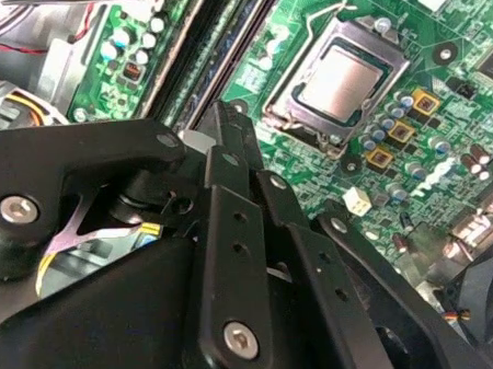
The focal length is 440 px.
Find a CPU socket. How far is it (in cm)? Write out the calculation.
Position in the image: (344, 70)
Edges: (295, 136), (373, 31)
Apparent span = √((373 - 295)² + (136 - 31)²) = 131 px
Real span ≈ 6.5 cm
Depth = focal length · real span / apparent span = 440 · 6.5 / 131 = 21.8 cm
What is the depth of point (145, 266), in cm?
8.1
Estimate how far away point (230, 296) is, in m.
0.073
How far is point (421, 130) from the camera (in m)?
0.235
